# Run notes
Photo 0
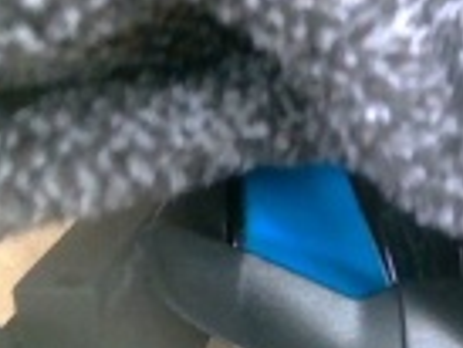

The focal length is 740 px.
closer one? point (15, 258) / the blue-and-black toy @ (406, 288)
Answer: The blue-and-black toy @ (406, 288)
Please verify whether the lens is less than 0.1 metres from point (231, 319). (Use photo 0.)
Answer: Yes
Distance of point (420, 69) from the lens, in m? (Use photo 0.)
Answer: 0.054 metres
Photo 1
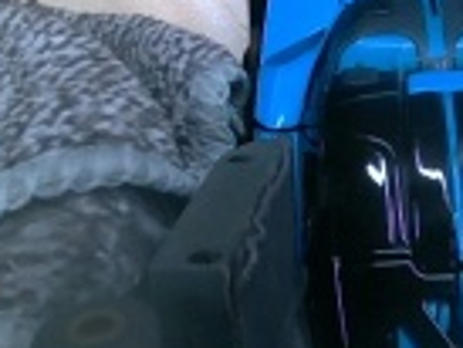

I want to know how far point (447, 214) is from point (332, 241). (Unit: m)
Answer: 0.017 metres
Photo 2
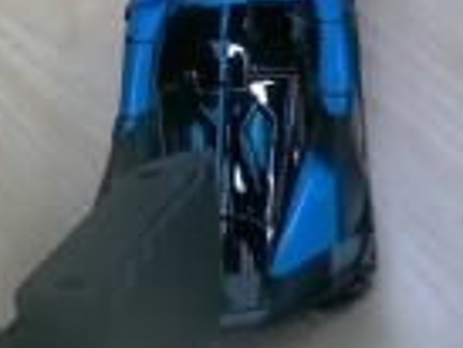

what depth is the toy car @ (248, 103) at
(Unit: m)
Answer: 0.181 metres
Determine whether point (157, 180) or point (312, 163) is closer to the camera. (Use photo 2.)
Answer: Point (157, 180)
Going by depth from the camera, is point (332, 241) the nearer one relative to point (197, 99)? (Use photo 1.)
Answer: Yes
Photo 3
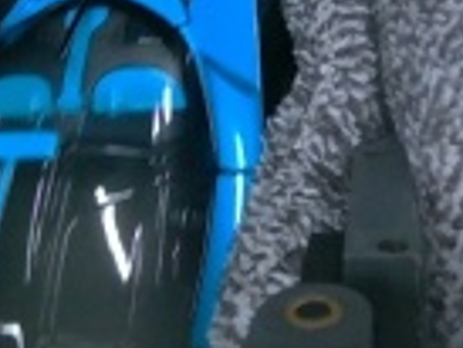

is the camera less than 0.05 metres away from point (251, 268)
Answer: No
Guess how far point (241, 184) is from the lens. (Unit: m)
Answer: 0.100 metres
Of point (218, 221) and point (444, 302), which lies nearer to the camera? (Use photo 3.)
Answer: Point (444, 302)
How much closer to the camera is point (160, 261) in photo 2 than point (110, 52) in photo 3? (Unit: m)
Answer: 0.035 metres
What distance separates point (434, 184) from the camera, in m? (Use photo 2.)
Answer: 0.194 metres
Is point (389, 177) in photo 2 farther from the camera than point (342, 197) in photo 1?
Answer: Yes
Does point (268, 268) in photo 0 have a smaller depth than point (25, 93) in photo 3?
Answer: Yes
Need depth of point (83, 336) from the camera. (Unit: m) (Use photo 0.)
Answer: 0.074 metres
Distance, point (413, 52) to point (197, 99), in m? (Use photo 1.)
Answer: 0.036 metres
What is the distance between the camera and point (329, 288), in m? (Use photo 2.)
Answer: 0.150 metres
